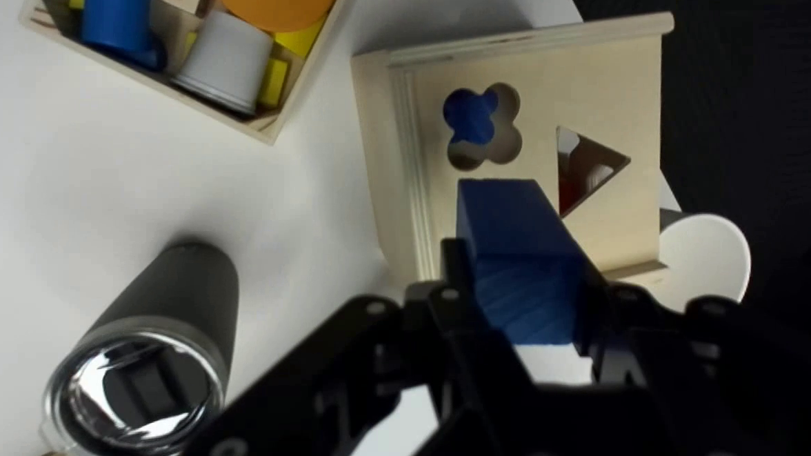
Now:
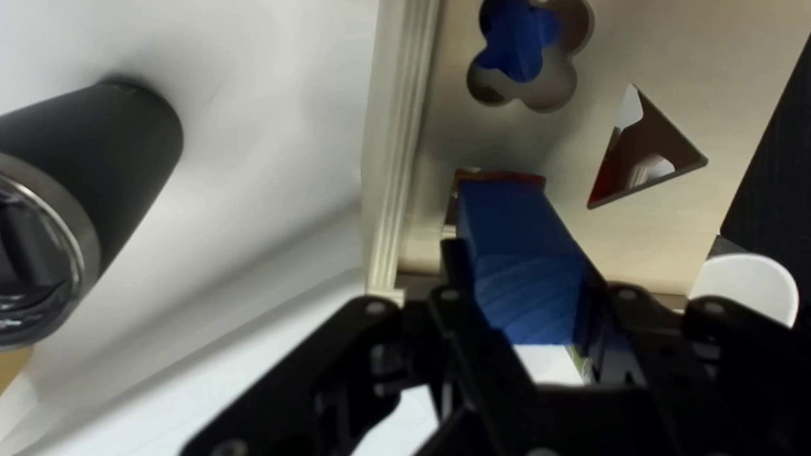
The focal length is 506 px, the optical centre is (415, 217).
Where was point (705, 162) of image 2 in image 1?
[629, 160]
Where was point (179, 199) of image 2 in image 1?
[244, 322]
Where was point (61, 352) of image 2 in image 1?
out of view
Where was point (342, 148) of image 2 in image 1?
[361, 238]
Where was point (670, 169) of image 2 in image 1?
[610, 171]
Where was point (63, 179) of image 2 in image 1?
[189, 321]
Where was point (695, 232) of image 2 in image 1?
[643, 211]
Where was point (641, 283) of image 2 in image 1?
[623, 261]
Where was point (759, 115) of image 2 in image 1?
[652, 117]
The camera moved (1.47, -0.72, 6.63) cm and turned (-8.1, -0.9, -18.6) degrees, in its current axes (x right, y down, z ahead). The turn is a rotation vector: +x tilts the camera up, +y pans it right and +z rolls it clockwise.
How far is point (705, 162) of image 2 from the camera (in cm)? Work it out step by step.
Match in image 1: (629, 160)
Lens distortion: small
Without the rotation = (629, 160) rotated by (8.1, 0.9, 18.6) degrees = (661, 162)
Parallax in x = 661 - 705 = -44 px
Pixels from centre = 661 - 415 = 246 px
Depth = (focal length * move right - pixels from centre * move ahead) / parallax = (506 * 1.47 - 246 * 6.63) / (-44) = (743.82 - 1630.98) / (-44) = -887.16 / (-44) = 20.2 cm
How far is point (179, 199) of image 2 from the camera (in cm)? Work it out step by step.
Match in image 1: (244, 322)
Lens distortion: small
Without the rotation = (244, 322) rotated by (8.1, 0.9, 18.6) degrees = (242, 193)
Parallax in x = 242 - 179 = 63 px
Pixels from centre = 242 - 415 = -173 px
Depth = (focal length * move right - pixels from centre * move ahead) / parallax = (506 * 1.47 - (-173) * 6.63) / 63 = (743.82 - (-1146.99)) / 63 = 1890.81 / 63 = 30.0 cm
